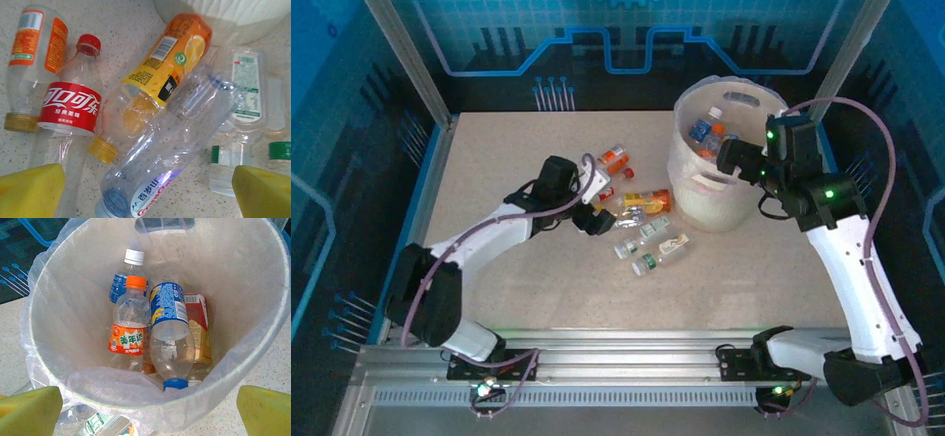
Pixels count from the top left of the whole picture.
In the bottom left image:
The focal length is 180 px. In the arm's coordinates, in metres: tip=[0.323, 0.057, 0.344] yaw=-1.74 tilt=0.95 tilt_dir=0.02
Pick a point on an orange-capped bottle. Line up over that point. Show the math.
Orange-capped bottle: at (129, 327)
Spot straight below the gripper: (161, 400)
Offset right in the picture ≈ -0.057 m
Offset up in the picture ≈ 0.106 m
Picture right, in the arm's axes = (cos(yaw), sin(yaw)) = (cos(-1.74), sin(-1.74)) = (-0.168, -0.986)
Picture up, in the arm's axes = (-sin(yaw), cos(yaw)) = (0.986, -0.168)
Move = offset right * picture right + offset up * picture up = -0.057 * (-0.168, -0.986) + 0.106 * (0.986, -0.168) = (0.114, 0.038) m
Goal = tip + move = (0.323, 0.057) + (0.114, 0.038) = (0.437, 0.095) m
Length of the move = sqrt(0.114^2 + 0.038^2) = 0.120 m
Lined up to begin with (within 0.02 m)? 0.120 >= 0.02, so no
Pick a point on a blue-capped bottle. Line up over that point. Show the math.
Blue-capped bottle: at (170, 336)
Spot straight below the gripper: (161, 400)
Offset right in the picture ≈ 0.000 m
Offset up in the picture ≈ 0.088 m
Picture right, in the arm's axes = (cos(yaw), sin(yaw)) = (cos(-1.74), sin(-1.74)) = (-0.168, -0.986)
Picture up, in the arm's axes = (-sin(yaw), cos(yaw)) = (0.986, -0.168)
Move = offset right * picture right + offset up * picture up = 0.000 * (-0.168, -0.986) + 0.088 * (0.986, -0.168) = (0.087, -0.015) m
Goal = tip + move = (0.323, 0.057) + (0.087, -0.015) = (0.410, 0.042) m
Length of the move = sqrt(0.087^2 + (-0.015)^2) = 0.088 m
Lined up to begin with (within 0.02 m)? 0.088 >= 0.02, so no
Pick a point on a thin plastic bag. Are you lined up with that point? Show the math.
Thin plastic bag: at (136, 386)
Spot straight below the gripper: (161, 400)
Offset right in the picture ≈ -0.024 m
Offset up in the picture ≈ 0.013 m
Picture right, in the arm's axes = (cos(yaw), sin(yaw)) = (cos(-1.74), sin(-1.74)) = (-0.168, -0.986)
Picture up, in the arm's axes = (-sin(yaw), cos(yaw)) = (0.986, -0.168)
Move = offset right * picture right + offset up * picture up = -0.024 * (-0.168, -0.986) + 0.013 * (0.986, -0.168) = (0.017, 0.021) m
Goal = tip + move = (0.323, 0.057) + (0.017, 0.021) = (0.340, 0.078) m
Length of the move = sqrt(0.017^2 + 0.021^2) = 0.027 m
Lined up (within 0.02 m)? 0.027 >= 0.02, so no
